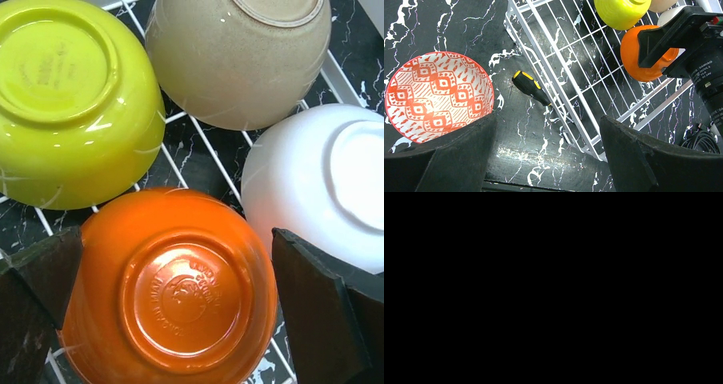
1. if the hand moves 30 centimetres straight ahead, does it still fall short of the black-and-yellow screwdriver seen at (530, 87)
No.
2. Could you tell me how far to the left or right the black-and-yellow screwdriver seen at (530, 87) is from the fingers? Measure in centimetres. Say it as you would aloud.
Three centimetres left.
